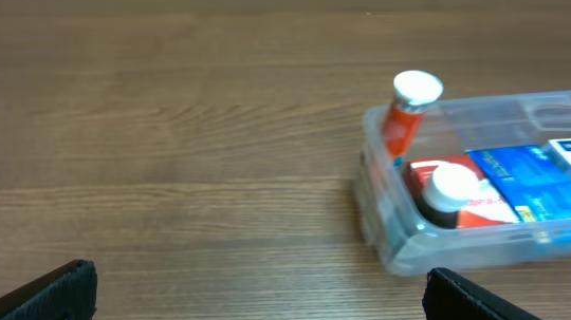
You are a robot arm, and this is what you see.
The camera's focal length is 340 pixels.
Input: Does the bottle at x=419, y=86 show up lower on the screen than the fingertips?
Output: No.
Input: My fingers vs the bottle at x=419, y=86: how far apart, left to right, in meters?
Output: 0.122 m to the right to line up with the bottle at x=419, y=86.
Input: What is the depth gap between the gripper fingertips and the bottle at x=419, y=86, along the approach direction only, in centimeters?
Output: 18.8 cm along the approach axis.
